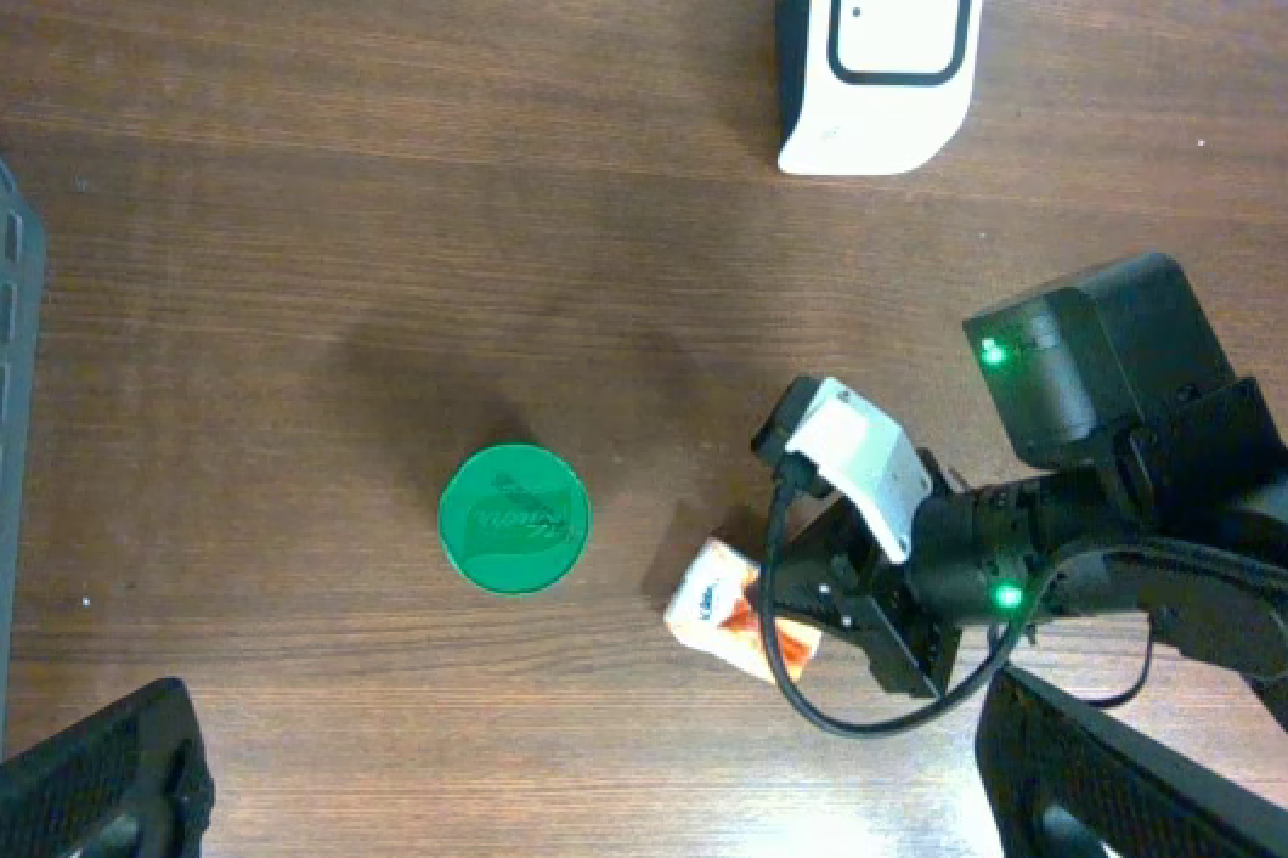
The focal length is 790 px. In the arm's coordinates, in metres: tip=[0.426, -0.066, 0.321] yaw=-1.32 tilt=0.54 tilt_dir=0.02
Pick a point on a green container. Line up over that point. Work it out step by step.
Green container: at (513, 518)
Where the gripper would land: (513, 554)
Error right in the picture ≈ 0.001 m
Error up in the picture ≈ 0.015 m
Picture right, in the arm's axes = (cos(yaw), sin(yaw)) = (cos(-1.32), sin(-1.32)) = (0.248, -0.969)
Picture up, in the arm's axes = (-sin(yaw), cos(yaw)) = (0.969, 0.248)
Move = error right × picture right + error up × picture up = 0.001 × (0.248, -0.969) + 0.015 × (0.969, 0.248) = (0.015, 0.003) m
New position = tip + move = (0.426, -0.066) + (0.015, 0.003) = (0.441, -0.063) m
Distance to move = √(0.015² + 0.003²) = 0.015 m
Lined up to begin with (within 0.02 m)? 0.015 < 0.02, so yes
